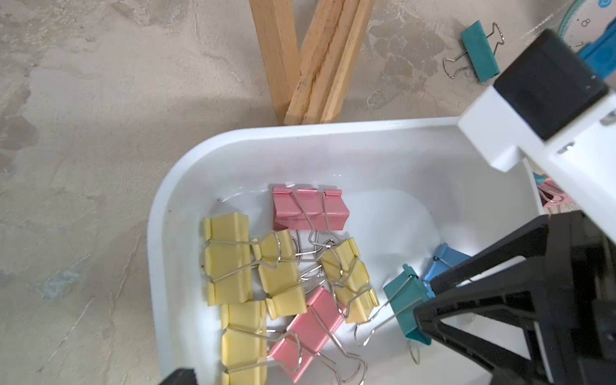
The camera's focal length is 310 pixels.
Work out how far the loose teal clip located at (x=480, y=53) is from the camera's viewpoint. Give it in centimetres.
Answer: 28.7 cm
Out of the binder clips located at (x=282, y=277) and the wooden easel located at (x=271, y=38), which one is the farther away?
Answer: The binder clips
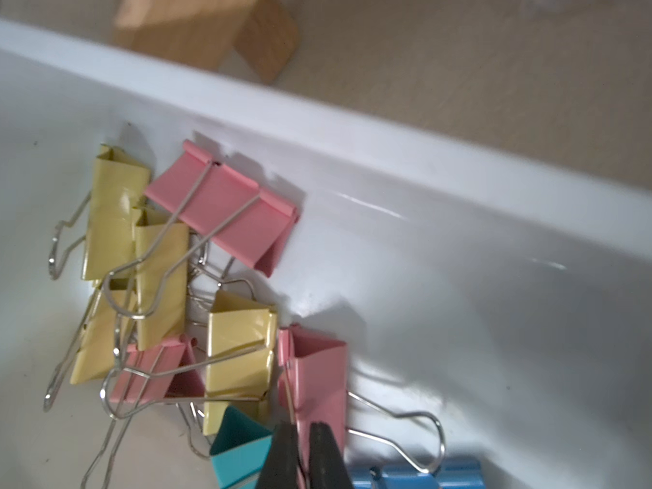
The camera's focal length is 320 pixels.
Work out how far the pink clip located at (x=317, y=373) is from the camera's viewpoint. Give it in centimetres.
Answer: 10.2 cm
Out of point (x=586, y=448) and point (x=373, y=461), which one is the farther away?
Answer: Point (x=373, y=461)
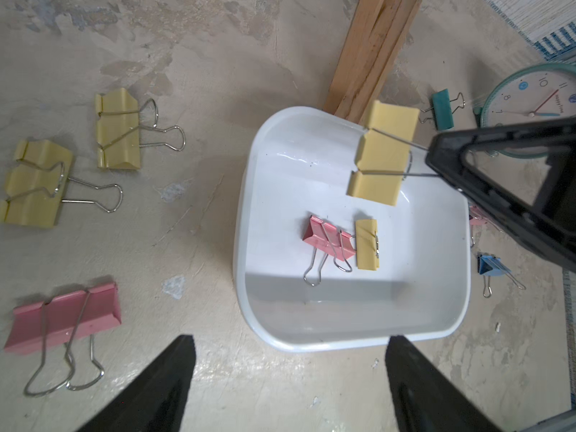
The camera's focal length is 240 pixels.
Work out how far the clock located at (x=542, y=97) is from the camera's viewpoint. Give it in centimetres.
Answer: 32.3 cm
Out of point (x=367, y=256) and the yellow clip located at (x=382, y=153), which one is the farther away?
Answer: Point (x=367, y=256)
